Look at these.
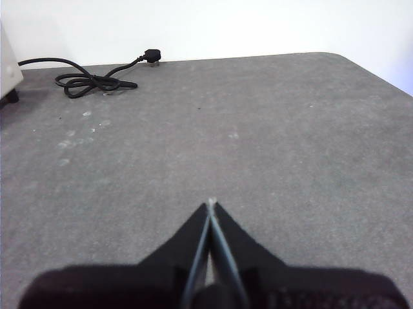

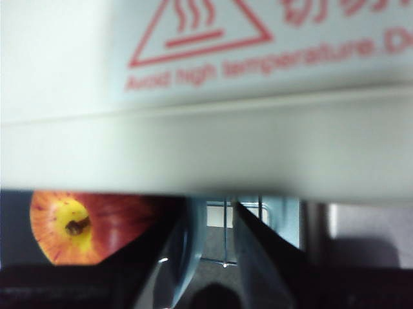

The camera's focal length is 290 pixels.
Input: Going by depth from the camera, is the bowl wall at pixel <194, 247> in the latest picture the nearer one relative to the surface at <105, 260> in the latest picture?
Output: no
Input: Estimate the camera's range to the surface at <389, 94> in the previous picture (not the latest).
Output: 0.526 meters
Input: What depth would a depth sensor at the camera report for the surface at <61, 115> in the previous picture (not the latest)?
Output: 0.480 meters
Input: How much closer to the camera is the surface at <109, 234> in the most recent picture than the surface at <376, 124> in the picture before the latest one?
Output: 0.314 meters
